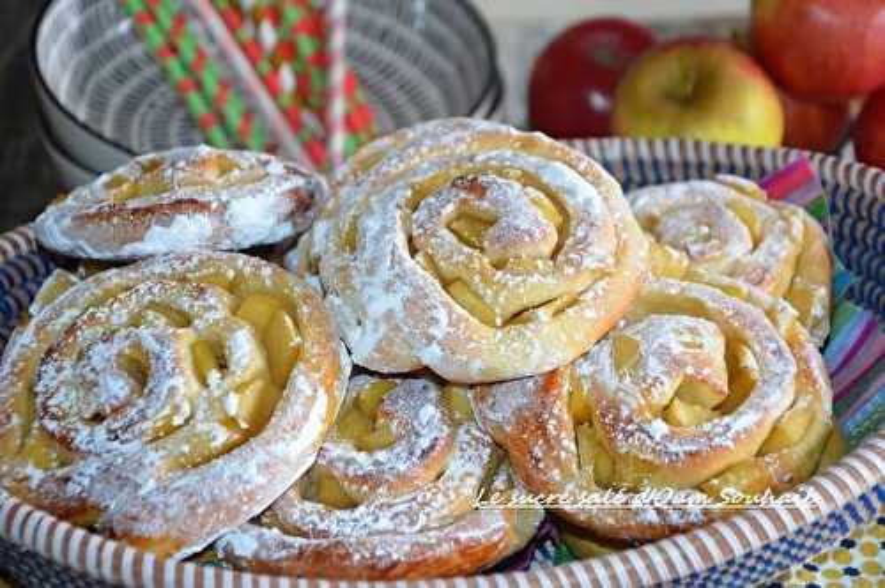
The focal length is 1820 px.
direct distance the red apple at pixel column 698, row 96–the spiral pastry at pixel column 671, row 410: 11 inches
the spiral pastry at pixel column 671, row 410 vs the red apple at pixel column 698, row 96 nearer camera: the spiral pastry
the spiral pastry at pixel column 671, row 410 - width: 4 inches
